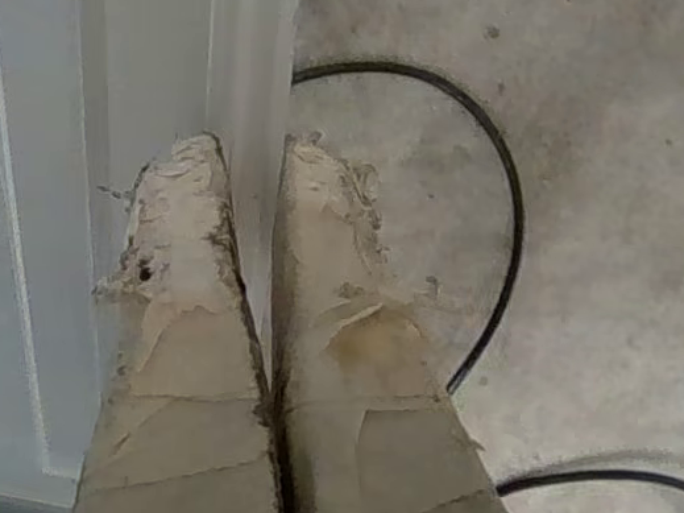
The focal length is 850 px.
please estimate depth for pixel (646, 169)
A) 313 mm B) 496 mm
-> B) 496 mm
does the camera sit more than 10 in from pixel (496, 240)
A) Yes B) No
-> A) Yes
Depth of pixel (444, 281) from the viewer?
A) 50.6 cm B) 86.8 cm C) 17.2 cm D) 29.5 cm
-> A) 50.6 cm
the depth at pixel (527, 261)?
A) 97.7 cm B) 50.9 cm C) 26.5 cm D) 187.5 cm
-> B) 50.9 cm
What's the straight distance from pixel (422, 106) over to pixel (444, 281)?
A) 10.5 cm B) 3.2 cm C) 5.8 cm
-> A) 10.5 cm
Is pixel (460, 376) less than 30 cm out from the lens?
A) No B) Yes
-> A) No
